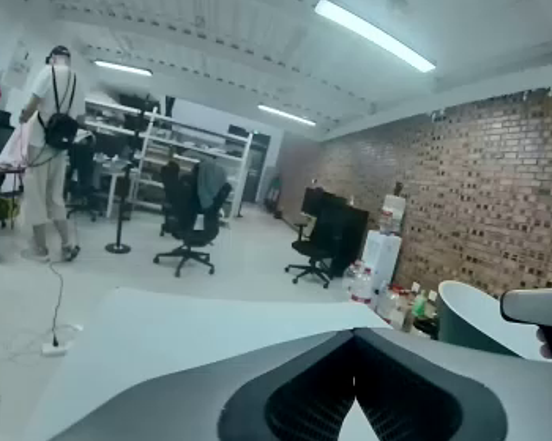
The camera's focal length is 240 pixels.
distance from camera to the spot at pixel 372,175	319.8 centimeters.
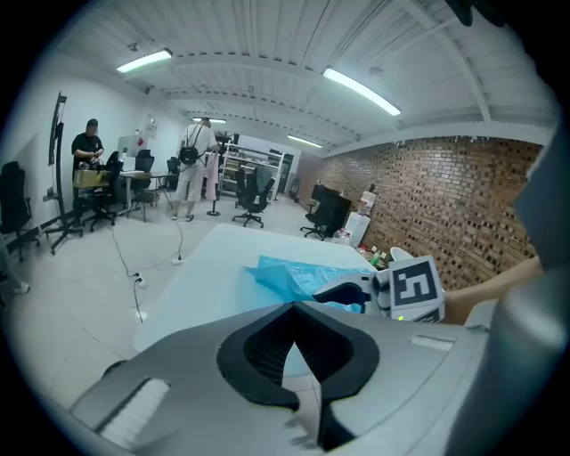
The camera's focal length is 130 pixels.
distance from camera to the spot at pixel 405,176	166.5 centimeters.
